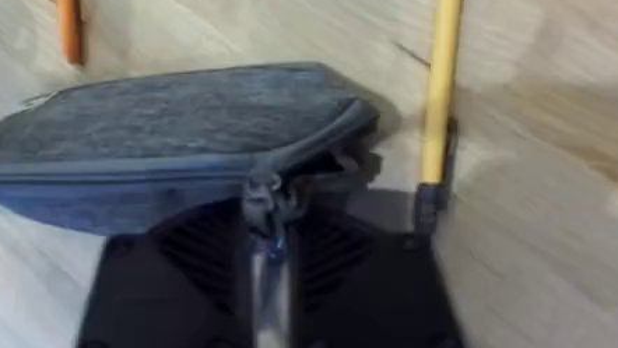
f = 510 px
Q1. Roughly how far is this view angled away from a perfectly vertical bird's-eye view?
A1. 17 degrees

